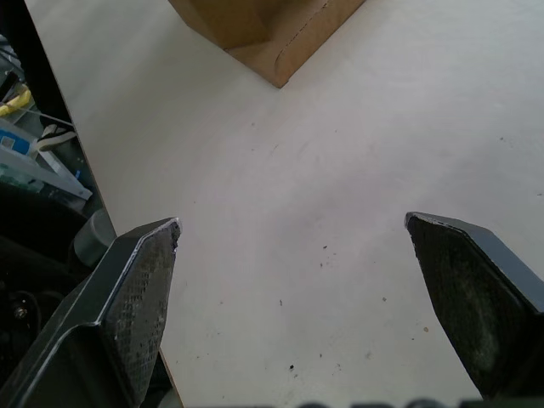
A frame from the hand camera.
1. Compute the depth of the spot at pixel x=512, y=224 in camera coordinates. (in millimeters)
116
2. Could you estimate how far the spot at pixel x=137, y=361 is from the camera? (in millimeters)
68
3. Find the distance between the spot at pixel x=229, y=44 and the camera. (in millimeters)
222
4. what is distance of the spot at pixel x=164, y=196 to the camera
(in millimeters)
213
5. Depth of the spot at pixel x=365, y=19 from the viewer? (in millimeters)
189
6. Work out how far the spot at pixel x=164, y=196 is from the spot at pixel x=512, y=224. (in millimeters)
182
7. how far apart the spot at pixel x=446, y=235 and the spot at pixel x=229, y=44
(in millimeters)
195
